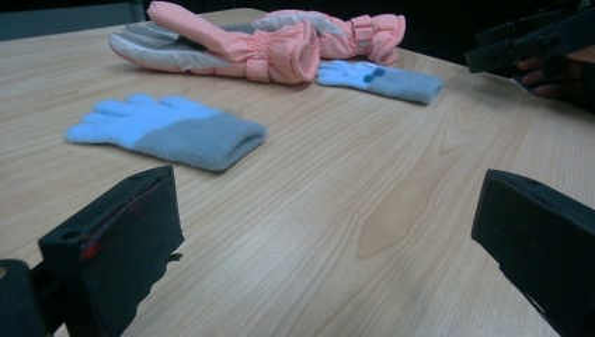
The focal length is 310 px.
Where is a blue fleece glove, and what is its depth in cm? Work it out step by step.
Pixel: (390, 82)
Endpoints: (319, 69), (439, 91)
Size in the image = √((439 - 319)² + (91 - 69)²) = 122 px
Real size ≈ 12.9 cm
Distance from the camera = focal length × real size / size in the image = 310 × 12.9 / 122 = 32.8 cm
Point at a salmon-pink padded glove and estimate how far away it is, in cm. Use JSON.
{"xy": [368, 37], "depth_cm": 36.8}
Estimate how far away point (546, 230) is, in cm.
6.7
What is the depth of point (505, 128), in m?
0.28
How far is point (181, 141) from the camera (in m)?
0.20
